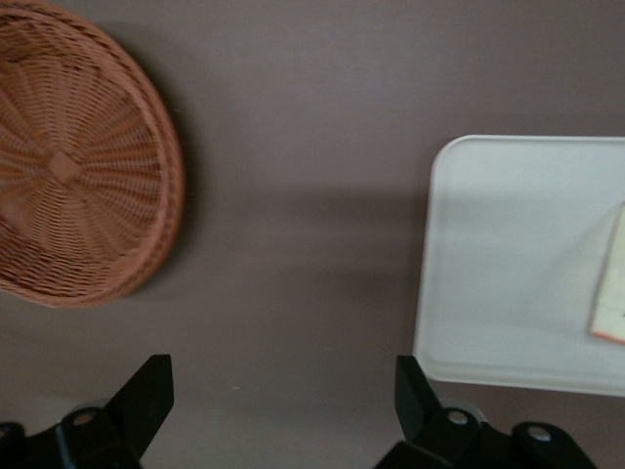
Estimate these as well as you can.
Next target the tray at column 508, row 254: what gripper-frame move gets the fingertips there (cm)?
Right by 21 cm; up by 0 cm; forward by 22 cm
